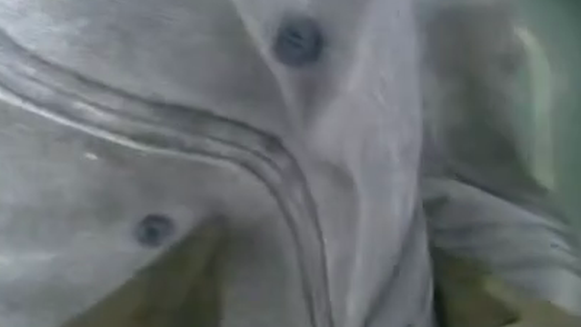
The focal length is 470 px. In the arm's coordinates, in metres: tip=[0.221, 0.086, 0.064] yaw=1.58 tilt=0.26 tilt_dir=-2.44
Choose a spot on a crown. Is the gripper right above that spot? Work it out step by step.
Crown: at (281, 217)
Going straight down, the gripper lands at: (283, 230)
Offset right in the picture ~ 0.001 m
Offset up in the picture ~ 0.010 m
Picture right, in the arm's axes = (cos(yaw), sin(yaw)) = (cos(1.58), sin(1.58)) = (-0.009, 1.000)
Picture up, in the arm's axes = (-sin(yaw), cos(yaw)) = (-1.000, -0.009)
Move = offset right * picture right + offset up * picture up = 0.001 * (-0.009, 1.000) + 0.010 * (-1.000, -0.009) = (-0.010, 0.001) m
Goal = tip + move = (0.221, 0.086) + (-0.010, 0.001) = (0.211, 0.087) m
Distance to move = sqrt((-0.010)**2 + 0.001**2) = 0.010 m
Lined up (within 0.02 m)? 0.010 < 0.02, so yes
